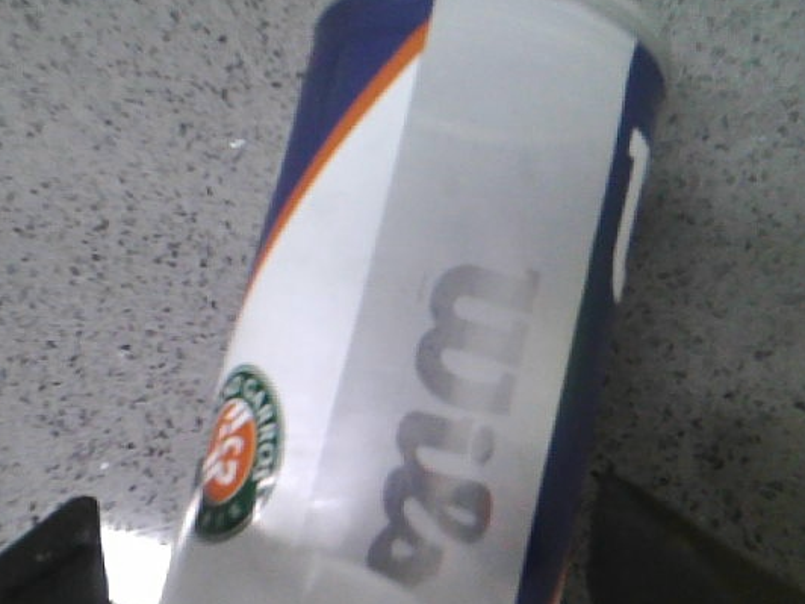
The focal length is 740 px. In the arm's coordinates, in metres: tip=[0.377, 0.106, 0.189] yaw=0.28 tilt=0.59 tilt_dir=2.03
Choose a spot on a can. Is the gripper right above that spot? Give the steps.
Can: pixel (366, 571)
Going straight down, the gripper lands at: (353, 542)
Offset right in the image ≈ 0.002 m
Offset up in the image ≈ -0.005 m
Image right, in the arm's axes = (cos(yaw), sin(yaw)) = (cos(0.28), sin(0.28)) = (0.961, 0.276)
Image up, in the arm's axes = (-sin(yaw), cos(yaw)) = (-0.276, 0.961)
Move = offset right * image right + offset up * image up = 0.002 * (0.961, 0.276) + (-0.005) * (-0.276, 0.961) = (0.003, -0.004) m
Goal = tip + move = (0.377, 0.106) + (0.003, -0.004) = (0.380, 0.102) m
Length of the move = sqrt(0.003^2 + (-0.004)^2) = 0.005 m
Lined up (within 0.02 m)? 0.005 < 0.02, so yes
